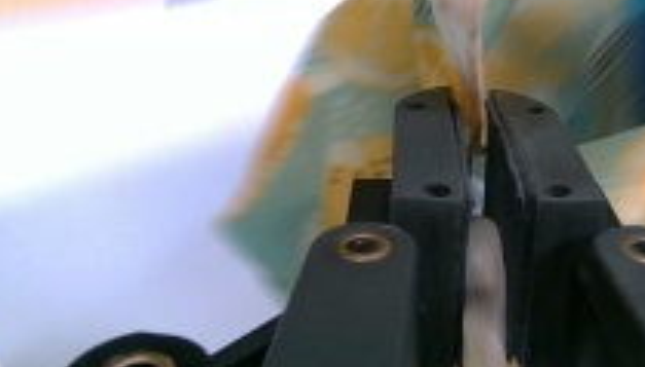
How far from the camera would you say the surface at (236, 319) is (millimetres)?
281 mm from the camera.
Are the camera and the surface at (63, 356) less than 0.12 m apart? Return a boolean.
False
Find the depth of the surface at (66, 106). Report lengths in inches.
It's 12.9 in away.
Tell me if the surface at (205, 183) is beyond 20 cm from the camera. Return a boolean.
True
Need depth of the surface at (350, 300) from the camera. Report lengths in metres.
About 0.066 m.
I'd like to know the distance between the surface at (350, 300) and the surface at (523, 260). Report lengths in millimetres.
It's about 26 mm.
